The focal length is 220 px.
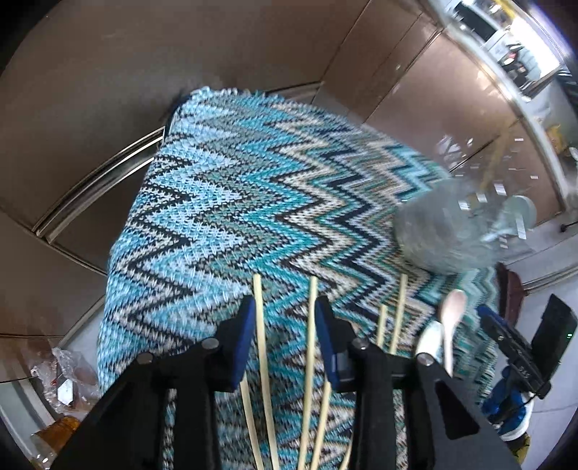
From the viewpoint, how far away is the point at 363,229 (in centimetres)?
21.6

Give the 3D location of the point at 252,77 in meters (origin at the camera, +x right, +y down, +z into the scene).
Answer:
(-0.049, -0.245, 0.258)

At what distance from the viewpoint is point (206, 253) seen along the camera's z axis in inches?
6.44

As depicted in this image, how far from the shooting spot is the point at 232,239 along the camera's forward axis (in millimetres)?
174

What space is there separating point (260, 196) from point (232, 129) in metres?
0.09

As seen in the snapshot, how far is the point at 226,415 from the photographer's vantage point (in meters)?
0.13

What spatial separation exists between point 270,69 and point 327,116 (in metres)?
0.12

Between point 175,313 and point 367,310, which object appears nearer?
point 175,313

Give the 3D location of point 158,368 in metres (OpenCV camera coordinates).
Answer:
(-0.047, 0.046, 0.062)

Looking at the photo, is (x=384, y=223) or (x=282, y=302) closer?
(x=282, y=302)

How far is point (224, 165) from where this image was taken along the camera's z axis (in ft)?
0.63

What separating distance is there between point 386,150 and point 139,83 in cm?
31.8

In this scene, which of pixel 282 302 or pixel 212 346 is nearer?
pixel 212 346

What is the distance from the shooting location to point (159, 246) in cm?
15.3

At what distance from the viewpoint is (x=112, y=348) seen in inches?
4.56

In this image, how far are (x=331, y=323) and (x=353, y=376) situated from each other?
0.03 meters

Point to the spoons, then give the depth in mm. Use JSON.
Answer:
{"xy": [450, 318], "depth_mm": 207}

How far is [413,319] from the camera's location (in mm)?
202
